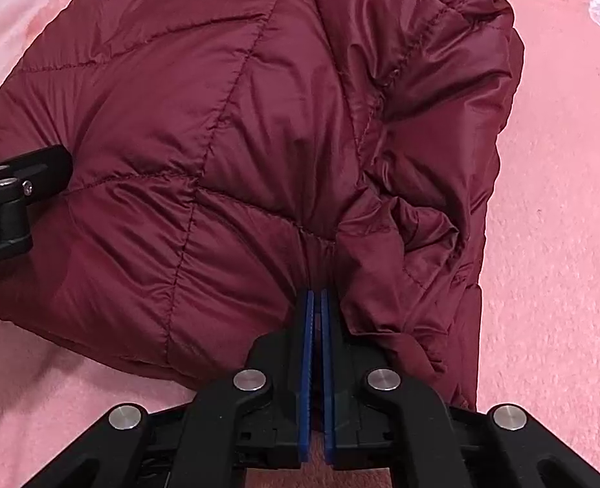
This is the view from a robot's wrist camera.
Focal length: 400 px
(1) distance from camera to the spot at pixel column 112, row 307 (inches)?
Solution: Close to 4.4 inches.
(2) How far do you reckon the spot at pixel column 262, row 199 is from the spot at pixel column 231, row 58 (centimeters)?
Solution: That's roughly 5.0 centimeters.
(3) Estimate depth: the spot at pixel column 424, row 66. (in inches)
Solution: Close to 4.3 inches.
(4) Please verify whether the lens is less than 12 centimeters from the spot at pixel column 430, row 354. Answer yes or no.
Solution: yes
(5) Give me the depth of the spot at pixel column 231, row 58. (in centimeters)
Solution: Estimated at 12.1 centimeters.
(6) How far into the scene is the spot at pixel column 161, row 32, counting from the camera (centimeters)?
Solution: It's 13.6 centimeters away.
